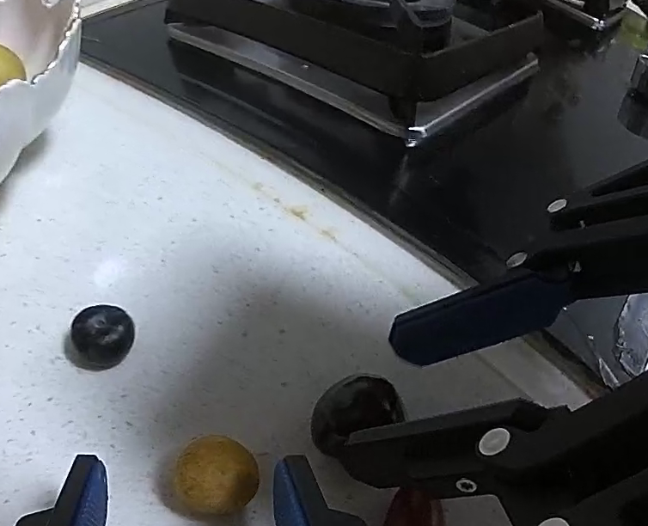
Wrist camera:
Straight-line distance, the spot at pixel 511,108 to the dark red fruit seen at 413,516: 26.8 cm.
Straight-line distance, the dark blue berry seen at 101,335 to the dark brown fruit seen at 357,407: 8.5 cm.
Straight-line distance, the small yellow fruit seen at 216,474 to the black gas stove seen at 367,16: 26.6 cm.
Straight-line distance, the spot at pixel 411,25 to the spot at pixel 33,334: 22.1 cm.
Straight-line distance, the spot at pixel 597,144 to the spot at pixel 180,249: 27.0 cm.
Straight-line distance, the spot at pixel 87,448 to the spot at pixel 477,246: 16.9 cm.
